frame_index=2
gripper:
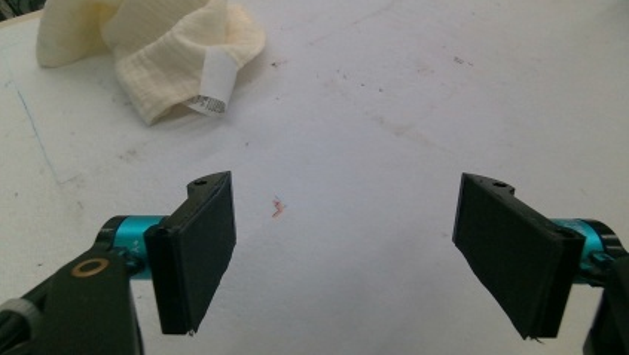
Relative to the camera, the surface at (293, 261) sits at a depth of 5.9 inches.
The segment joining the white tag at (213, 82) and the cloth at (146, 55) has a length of 2.0 inches.
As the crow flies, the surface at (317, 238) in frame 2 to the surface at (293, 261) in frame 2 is 0.7 inches.
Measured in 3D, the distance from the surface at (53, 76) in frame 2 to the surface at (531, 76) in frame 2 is 14.9 inches.
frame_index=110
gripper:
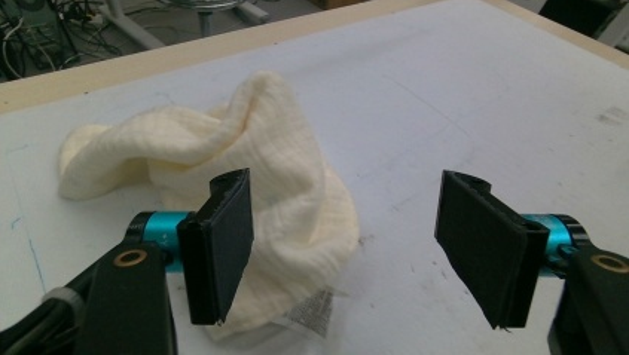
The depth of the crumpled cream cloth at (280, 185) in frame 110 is 6.9 inches.
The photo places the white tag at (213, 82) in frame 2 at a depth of 8.3 inches.
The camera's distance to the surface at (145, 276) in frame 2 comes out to 2.9 inches.
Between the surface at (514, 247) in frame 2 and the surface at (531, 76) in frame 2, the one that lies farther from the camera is the surface at (531, 76) in frame 2.
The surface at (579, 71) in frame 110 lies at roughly 16.9 inches from the camera.
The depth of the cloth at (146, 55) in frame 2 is 8.5 inches.
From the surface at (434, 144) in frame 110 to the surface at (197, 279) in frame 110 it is 10.5 inches.
